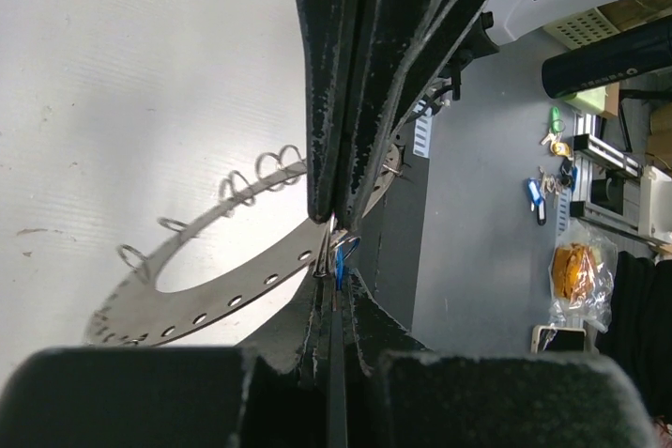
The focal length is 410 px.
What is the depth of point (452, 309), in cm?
55.1
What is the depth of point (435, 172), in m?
0.536
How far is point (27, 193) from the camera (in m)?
0.289
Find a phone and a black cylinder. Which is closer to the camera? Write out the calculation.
Phone: at (554, 339), depth ~ 67.6 cm
Black cylinder: at (669, 41), depth ~ 55.6 cm
Compare the depths: 55.6 < 67.6
Answer: black cylinder
